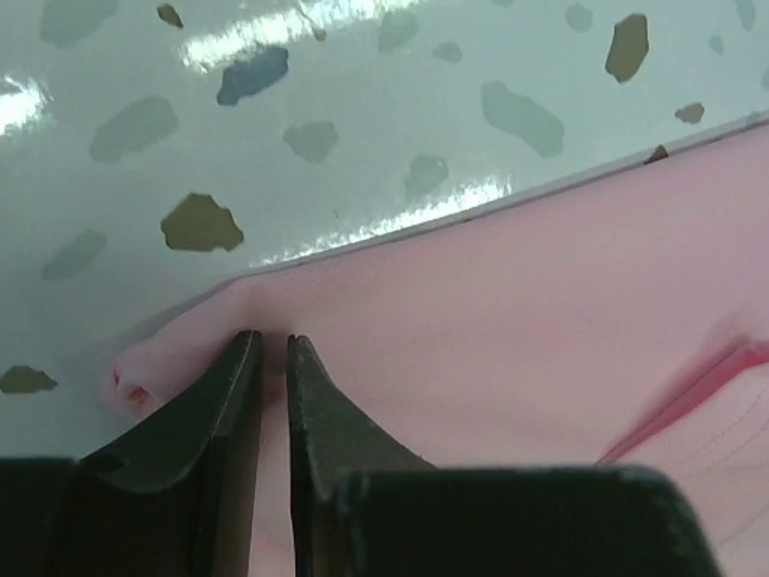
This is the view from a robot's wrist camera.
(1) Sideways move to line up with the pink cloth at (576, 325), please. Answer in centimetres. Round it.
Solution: 9 centimetres right
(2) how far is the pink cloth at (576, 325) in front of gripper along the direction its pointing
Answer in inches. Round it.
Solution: 1 inch
